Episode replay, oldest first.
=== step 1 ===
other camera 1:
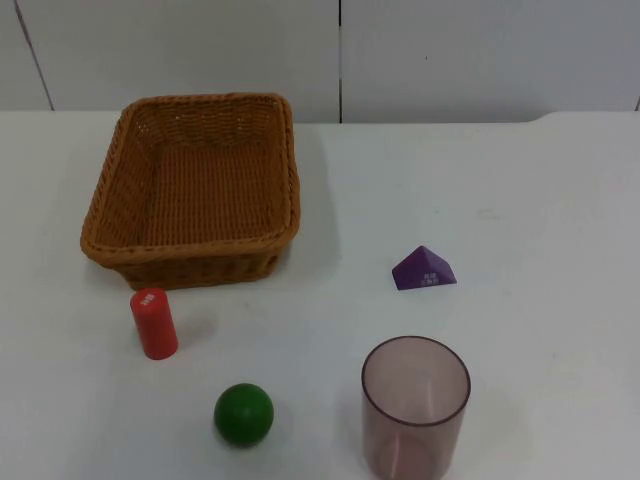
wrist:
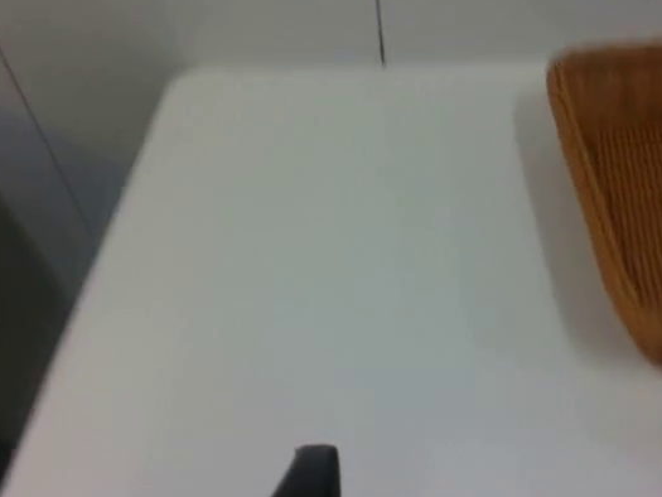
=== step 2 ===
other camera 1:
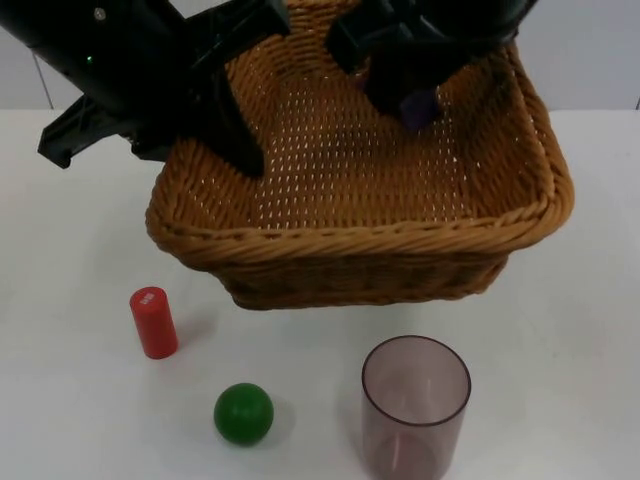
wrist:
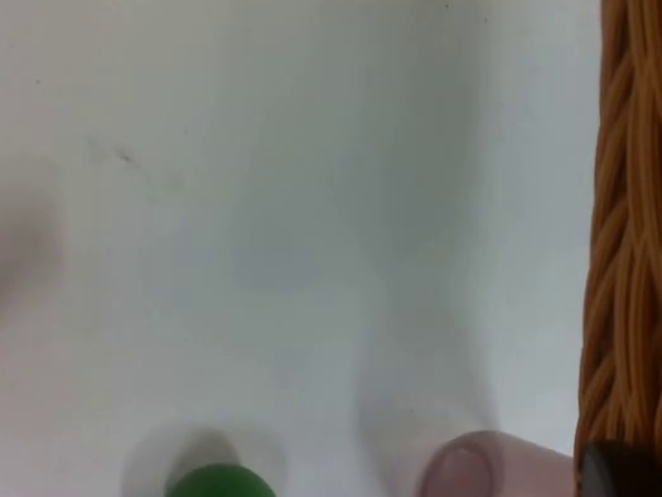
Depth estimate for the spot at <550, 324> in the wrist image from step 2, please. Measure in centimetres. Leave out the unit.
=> 37.7
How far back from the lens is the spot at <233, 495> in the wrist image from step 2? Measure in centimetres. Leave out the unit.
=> 26.2
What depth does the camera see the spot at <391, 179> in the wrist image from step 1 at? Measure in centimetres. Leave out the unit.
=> 65.8
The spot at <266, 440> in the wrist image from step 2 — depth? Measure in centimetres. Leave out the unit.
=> 30.4
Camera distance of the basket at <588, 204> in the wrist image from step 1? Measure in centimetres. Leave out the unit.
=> 54.6
